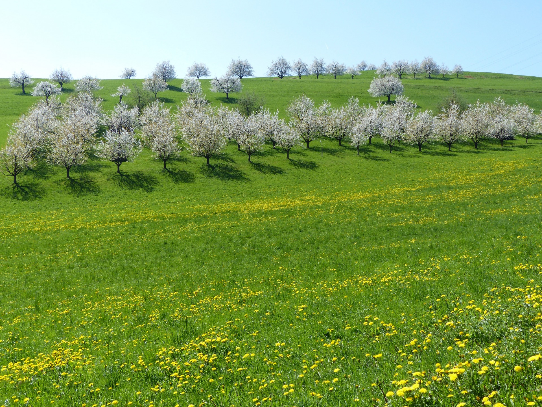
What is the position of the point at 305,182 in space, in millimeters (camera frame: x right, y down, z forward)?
(6436, -3914, 53875)

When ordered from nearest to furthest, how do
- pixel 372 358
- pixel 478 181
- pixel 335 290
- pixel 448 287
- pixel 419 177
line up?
pixel 372 358 → pixel 448 287 → pixel 335 290 → pixel 478 181 → pixel 419 177

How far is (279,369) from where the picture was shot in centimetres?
648

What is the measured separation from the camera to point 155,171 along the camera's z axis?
2336 inches

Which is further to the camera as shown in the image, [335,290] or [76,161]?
[76,161]

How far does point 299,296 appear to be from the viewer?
485 inches

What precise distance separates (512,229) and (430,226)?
5324mm

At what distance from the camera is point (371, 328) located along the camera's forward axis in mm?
8078

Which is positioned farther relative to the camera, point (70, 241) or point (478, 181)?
point (478, 181)

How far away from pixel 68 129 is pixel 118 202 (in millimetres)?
28896

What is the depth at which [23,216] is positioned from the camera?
38.8 meters

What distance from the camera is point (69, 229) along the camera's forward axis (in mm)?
32656

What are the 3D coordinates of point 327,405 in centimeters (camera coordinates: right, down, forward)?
(94, 332, 477)

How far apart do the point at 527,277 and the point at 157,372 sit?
11847 millimetres

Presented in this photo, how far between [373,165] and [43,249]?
189 ft

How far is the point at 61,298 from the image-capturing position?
53.9 feet

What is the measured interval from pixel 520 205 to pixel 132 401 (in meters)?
34.2

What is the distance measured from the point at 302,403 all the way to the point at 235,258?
16.7 m

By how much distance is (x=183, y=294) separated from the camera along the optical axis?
587 inches

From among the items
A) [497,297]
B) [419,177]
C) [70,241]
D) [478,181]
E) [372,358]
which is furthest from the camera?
[419,177]

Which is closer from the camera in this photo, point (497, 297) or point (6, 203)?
point (497, 297)

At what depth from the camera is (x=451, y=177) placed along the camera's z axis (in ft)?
158

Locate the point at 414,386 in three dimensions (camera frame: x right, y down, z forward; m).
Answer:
(1.87, 2.38, 3.77)
